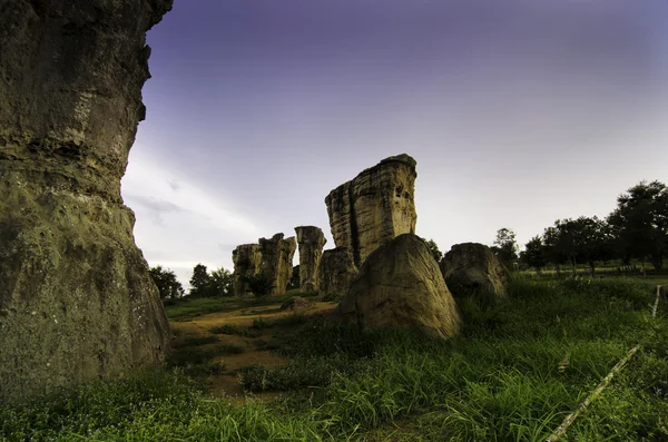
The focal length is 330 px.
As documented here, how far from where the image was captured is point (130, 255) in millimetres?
7309

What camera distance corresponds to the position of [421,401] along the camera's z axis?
4.35 m

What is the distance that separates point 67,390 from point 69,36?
6.82 meters

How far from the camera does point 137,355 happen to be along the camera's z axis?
6246 mm

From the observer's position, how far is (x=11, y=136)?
6.02 m

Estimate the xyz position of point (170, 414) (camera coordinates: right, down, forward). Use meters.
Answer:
(-1.89, 2.24, 3.84)

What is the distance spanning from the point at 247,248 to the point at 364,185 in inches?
865

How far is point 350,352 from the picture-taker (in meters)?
7.18

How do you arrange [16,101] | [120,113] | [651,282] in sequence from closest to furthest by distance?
[16,101], [120,113], [651,282]

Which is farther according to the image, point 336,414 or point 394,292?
point 394,292

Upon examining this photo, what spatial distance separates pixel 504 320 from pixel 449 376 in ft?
14.5

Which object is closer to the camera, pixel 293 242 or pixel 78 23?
pixel 78 23

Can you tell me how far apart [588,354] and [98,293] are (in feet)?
26.9

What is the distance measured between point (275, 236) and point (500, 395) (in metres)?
41.8

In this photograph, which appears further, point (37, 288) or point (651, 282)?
point (651, 282)

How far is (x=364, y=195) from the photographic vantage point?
29438 mm

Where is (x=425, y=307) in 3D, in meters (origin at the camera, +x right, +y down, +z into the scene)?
(2.19, 2.07, 7.91)

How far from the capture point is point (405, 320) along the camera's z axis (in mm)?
7773

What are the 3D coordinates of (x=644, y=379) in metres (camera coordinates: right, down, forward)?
(4.05, 2.07, 4.34)

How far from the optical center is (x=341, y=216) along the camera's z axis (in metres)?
33.3

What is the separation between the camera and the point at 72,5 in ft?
22.3

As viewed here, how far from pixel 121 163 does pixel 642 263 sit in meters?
47.7

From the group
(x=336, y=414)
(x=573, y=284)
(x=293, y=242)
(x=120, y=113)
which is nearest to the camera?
(x=336, y=414)
